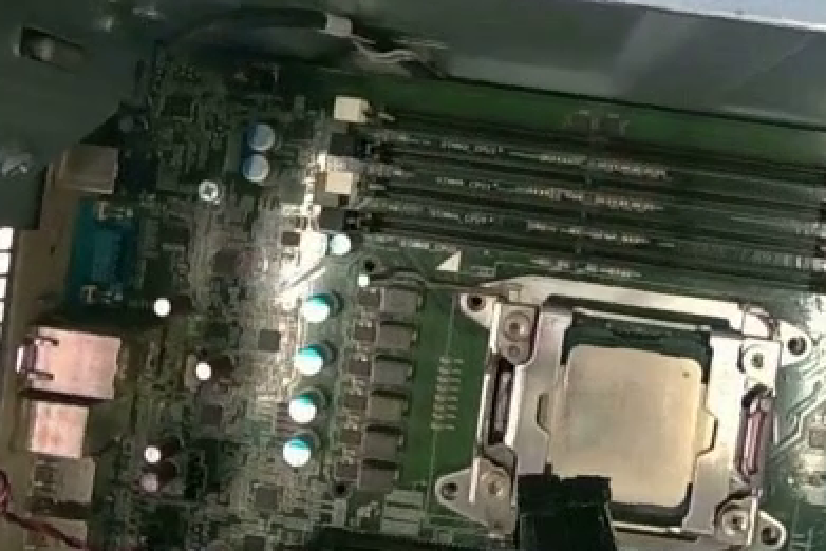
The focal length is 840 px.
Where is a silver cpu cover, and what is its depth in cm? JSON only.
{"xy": [634, 389], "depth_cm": 23.6}
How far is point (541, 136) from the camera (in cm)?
24.4
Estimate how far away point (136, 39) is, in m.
0.20
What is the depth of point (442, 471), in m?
0.24
